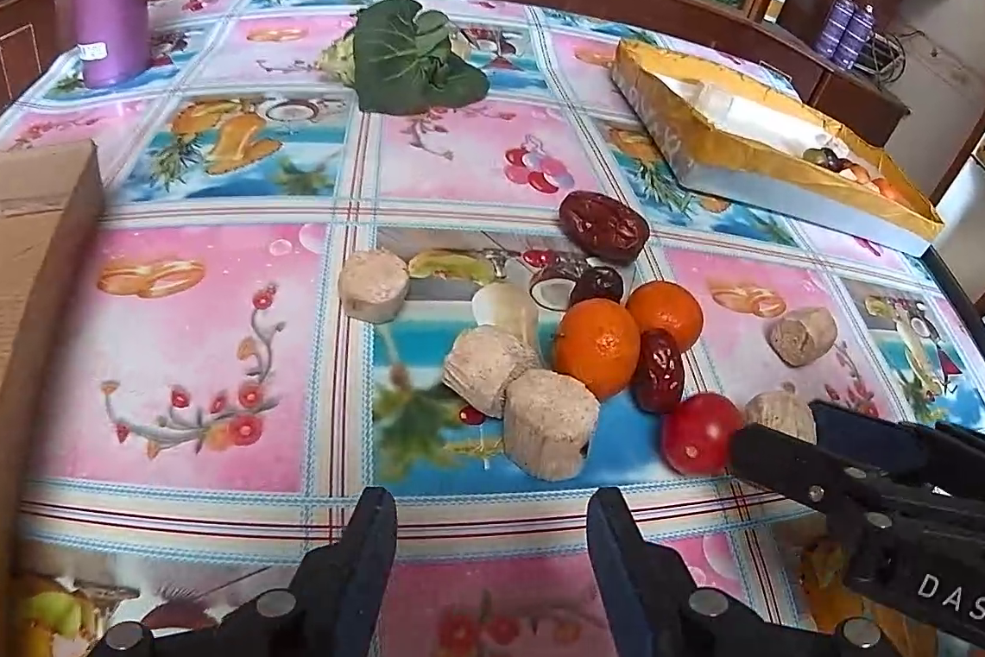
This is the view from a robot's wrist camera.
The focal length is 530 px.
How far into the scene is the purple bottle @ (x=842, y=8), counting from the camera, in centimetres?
96.6 cm
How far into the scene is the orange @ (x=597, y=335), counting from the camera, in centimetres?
17.6 cm
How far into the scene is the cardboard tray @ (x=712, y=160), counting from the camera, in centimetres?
28.6 cm
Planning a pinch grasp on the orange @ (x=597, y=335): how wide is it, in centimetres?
3.0 cm
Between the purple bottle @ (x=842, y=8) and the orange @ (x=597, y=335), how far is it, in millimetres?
1542 mm
